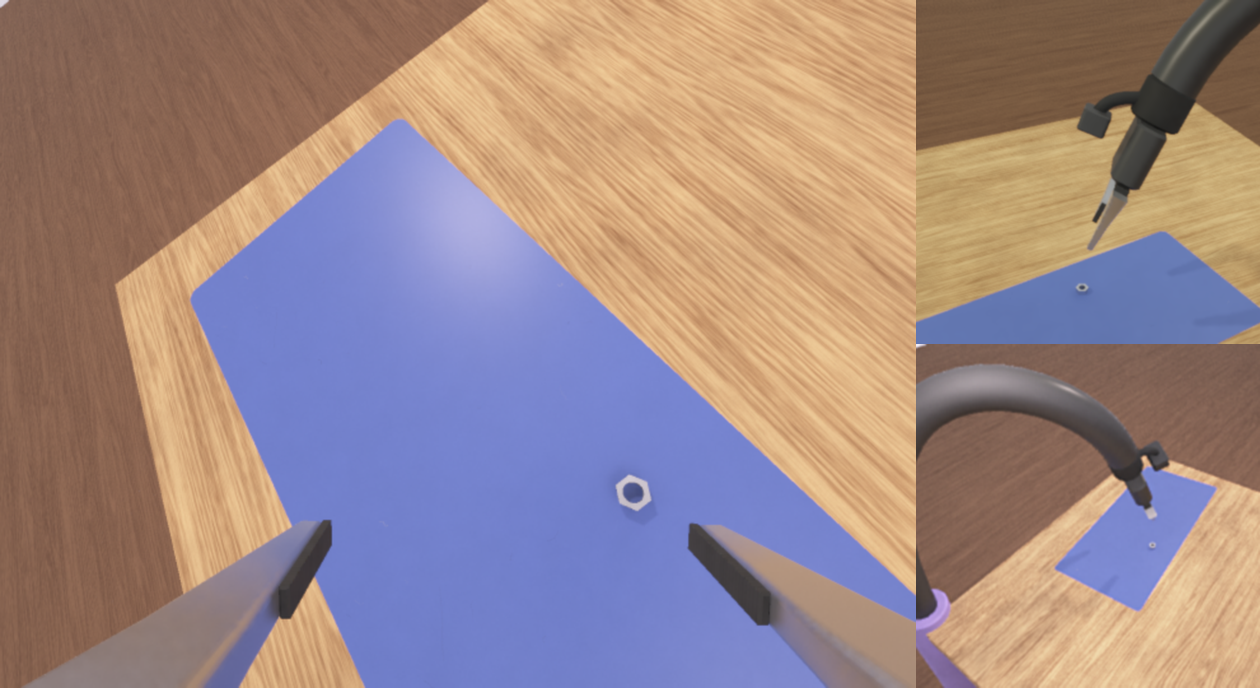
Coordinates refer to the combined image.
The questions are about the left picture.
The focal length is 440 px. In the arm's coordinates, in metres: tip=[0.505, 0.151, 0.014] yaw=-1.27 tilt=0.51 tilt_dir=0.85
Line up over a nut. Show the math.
Nut: pixel (643, 486)
Where the gripper would land: (556, 518)
Gap right in the image ≈ 0.039 m
Gap up in the image ≈ 0.013 m
Image right, in the arm's axes = (cos(yaw), sin(yaw)) = (cos(-1.27), sin(-1.27)) = (0.296, -0.955)
Image up, in the arm's axes = (-sin(yaw), cos(yaw)) = (0.955, 0.296)
Move = gap right × image right + gap up × image up = 0.039 × (0.296, -0.955) + 0.013 × (0.955, 0.296) = (0.024, -0.033) m
Target = tip + move = (0.505, 0.151) + (0.024, -0.033) = (0.529, 0.118) m
Distance to move = √(0.024² + (-0.033)²) = 0.041 m
Lined up before moving (within 0.02 m)? 0.041 ≥ 0.02, so no
